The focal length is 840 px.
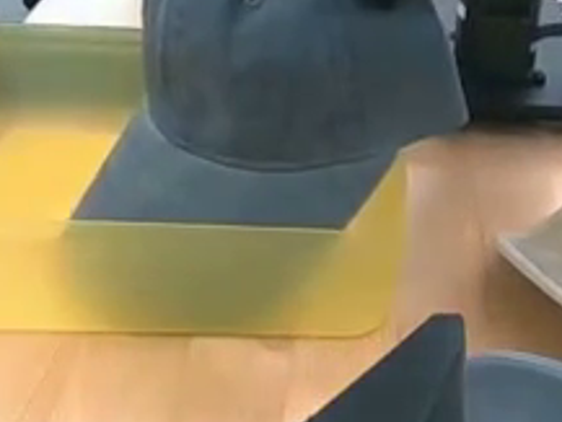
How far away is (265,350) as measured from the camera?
0.397 meters

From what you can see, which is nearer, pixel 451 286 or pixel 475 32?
pixel 451 286

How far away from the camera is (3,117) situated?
550 mm

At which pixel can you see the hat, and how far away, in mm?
(283, 9), 350 mm

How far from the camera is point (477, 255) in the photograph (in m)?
0.446

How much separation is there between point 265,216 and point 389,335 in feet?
0.276

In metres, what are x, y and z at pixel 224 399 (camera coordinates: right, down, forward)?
(-0.023, 0.081, 0.376)

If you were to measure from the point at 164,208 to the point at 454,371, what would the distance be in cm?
29.9

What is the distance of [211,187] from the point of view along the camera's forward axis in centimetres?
38.1

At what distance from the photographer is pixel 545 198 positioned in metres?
0.485

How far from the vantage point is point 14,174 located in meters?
0.521

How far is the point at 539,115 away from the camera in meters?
0.536

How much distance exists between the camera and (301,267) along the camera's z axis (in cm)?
36.8

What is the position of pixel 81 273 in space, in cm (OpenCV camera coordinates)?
(-8.1, 2.7, 38.5)

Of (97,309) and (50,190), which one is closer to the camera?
(97,309)

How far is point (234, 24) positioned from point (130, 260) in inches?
4.24

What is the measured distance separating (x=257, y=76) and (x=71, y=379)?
15.5 centimetres
